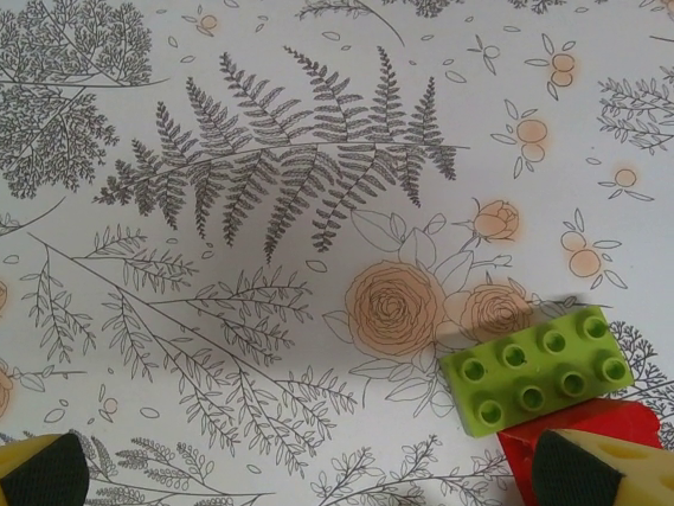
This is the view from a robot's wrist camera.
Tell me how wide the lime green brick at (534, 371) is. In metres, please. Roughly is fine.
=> 0.03 m
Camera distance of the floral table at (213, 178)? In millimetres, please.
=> 203 mm
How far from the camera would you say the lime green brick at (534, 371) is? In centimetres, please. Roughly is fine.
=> 17 cm
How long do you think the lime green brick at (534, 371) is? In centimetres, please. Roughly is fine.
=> 7 cm
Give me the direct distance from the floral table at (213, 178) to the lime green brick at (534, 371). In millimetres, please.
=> 152 mm
